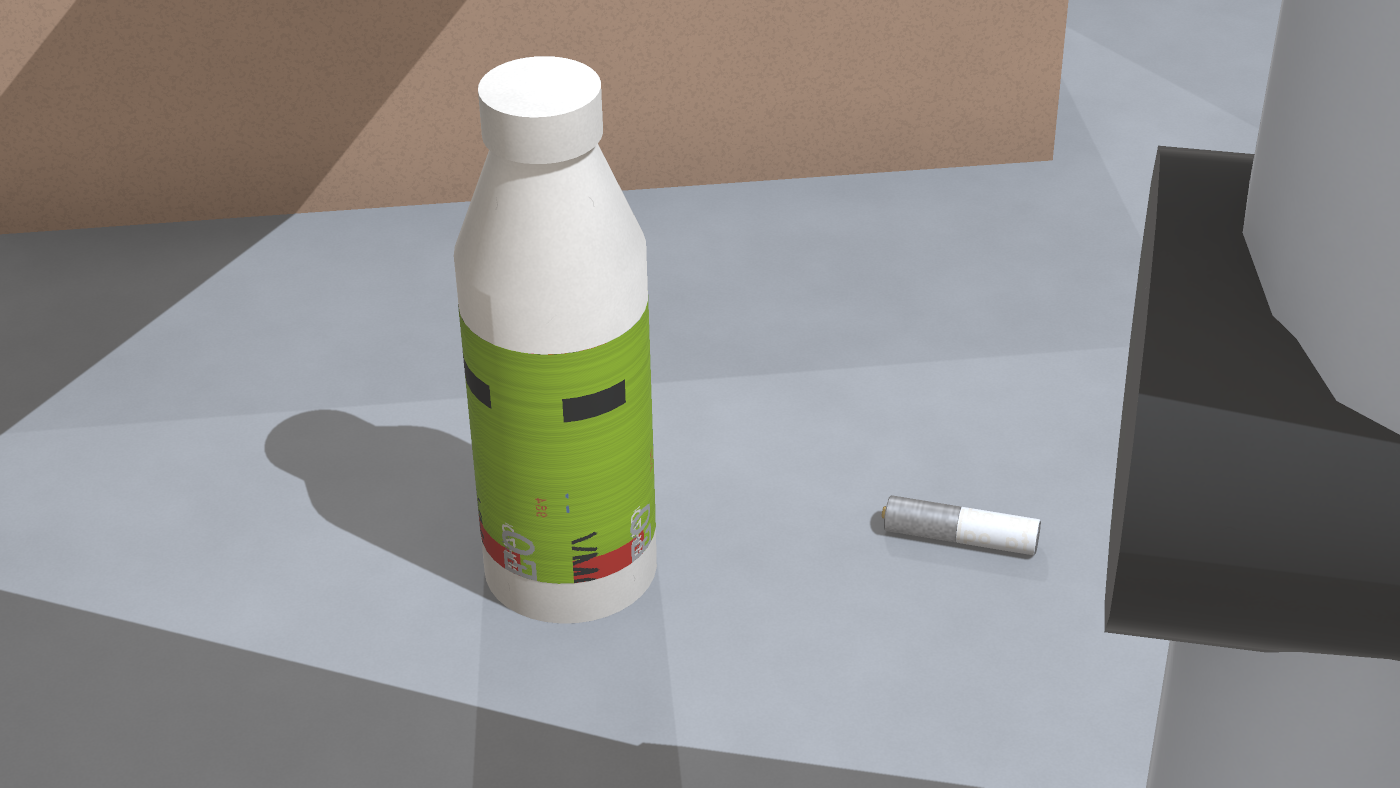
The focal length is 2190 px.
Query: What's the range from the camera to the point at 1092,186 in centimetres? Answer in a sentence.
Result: The distance from the camera to the point at 1092,186 comes out to 78.7 centimetres.
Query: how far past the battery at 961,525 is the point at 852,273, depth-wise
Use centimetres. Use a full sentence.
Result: From the viewpoint, the point at 852,273 is farther than the battery at 961,525 by approximately 11.7 centimetres.
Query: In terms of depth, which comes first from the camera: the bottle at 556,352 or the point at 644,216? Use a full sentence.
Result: Checking the bottle at 556,352 against the point at 644,216, the one with less depth is the bottle at 556,352.
